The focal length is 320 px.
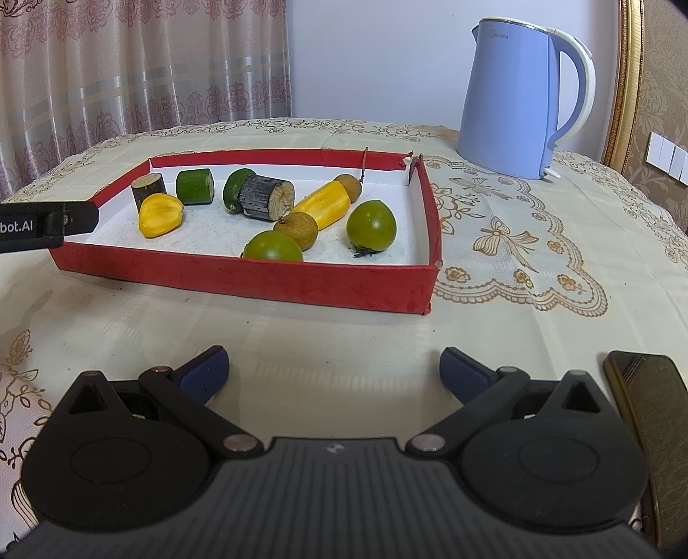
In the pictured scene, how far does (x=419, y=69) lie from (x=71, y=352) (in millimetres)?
1255

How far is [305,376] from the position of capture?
0.150 m

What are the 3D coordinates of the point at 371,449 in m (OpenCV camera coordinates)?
(0.007, 0.035, 0.055)

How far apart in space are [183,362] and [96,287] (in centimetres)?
11.8

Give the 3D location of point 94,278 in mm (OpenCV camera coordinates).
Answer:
(-193, 5, 206)

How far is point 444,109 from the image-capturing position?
1.036 metres

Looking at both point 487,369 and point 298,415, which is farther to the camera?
point 298,415

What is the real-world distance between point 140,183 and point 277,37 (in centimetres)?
124.2

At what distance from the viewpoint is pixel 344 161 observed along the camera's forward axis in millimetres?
321

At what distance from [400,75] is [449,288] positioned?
113.5cm

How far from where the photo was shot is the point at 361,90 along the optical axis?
113.1cm

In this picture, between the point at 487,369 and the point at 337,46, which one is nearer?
the point at 487,369

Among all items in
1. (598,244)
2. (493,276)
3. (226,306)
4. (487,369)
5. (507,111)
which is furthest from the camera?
(507,111)

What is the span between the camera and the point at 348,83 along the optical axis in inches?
44.76

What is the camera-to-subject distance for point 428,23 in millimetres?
863

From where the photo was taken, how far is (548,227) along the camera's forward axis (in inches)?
10.71

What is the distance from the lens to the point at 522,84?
322 millimetres

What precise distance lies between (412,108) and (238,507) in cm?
128.1

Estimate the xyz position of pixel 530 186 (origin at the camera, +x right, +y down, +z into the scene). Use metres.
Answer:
(0.265, -0.116, 0.364)

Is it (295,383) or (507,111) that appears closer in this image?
(295,383)

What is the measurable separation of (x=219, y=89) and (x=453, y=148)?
99.1 centimetres

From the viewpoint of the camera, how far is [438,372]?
0.151 meters

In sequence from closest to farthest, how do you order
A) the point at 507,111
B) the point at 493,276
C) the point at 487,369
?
the point at 487,369
the point at 493,276
the point at 507,111
